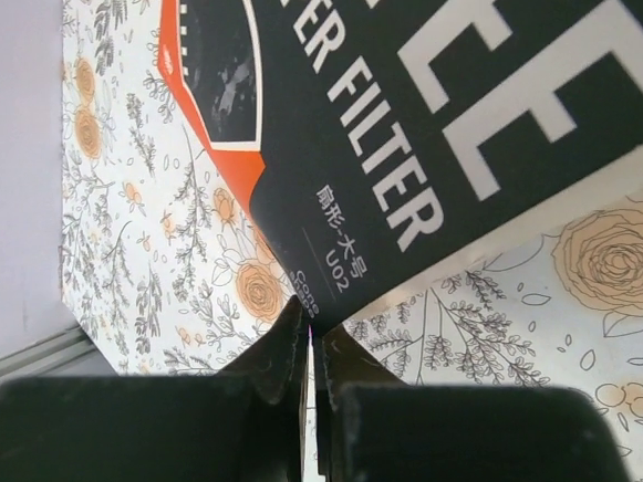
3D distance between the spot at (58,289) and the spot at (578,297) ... 50.2 cm
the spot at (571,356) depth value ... 15.8 cm
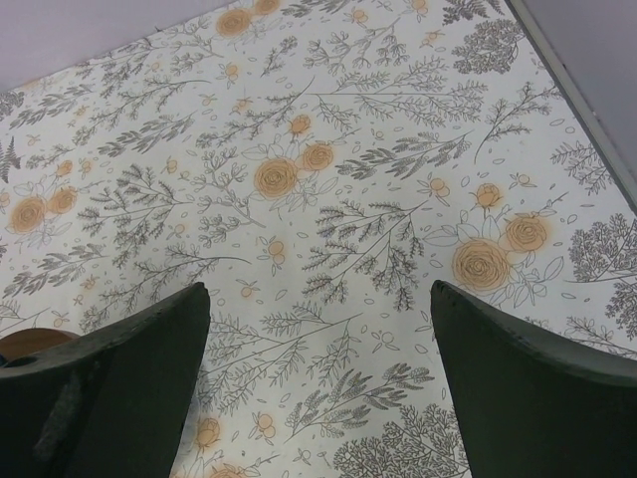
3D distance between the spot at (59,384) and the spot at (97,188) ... 37.1 cm
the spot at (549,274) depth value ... 27.1 cm
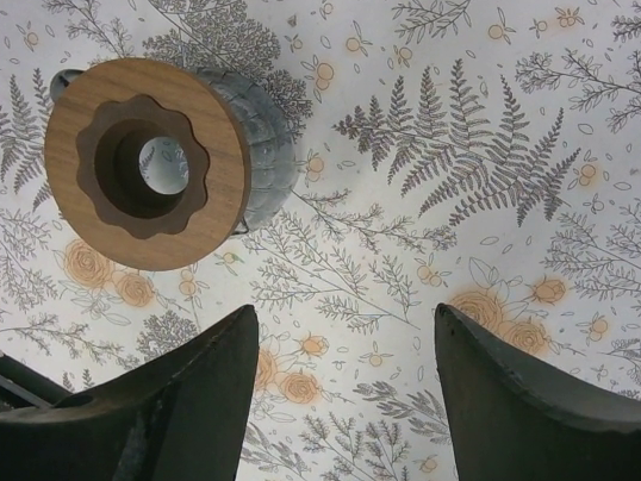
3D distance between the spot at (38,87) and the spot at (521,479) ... 38.2 cm
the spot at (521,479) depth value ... 7.2 cm
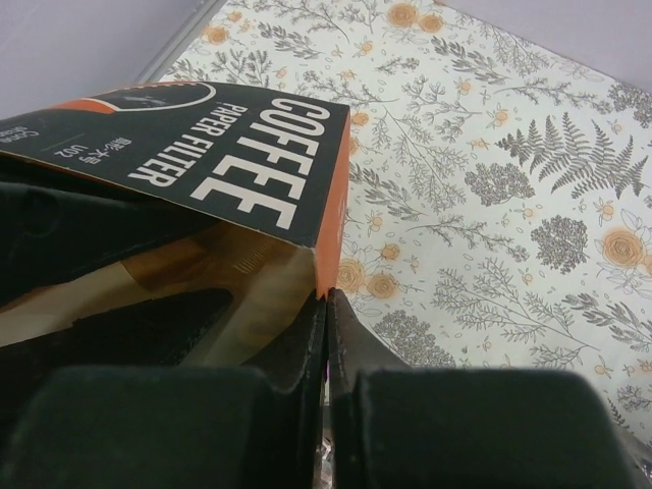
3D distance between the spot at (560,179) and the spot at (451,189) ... 11.8 cm
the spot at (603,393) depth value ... 37.8 cm
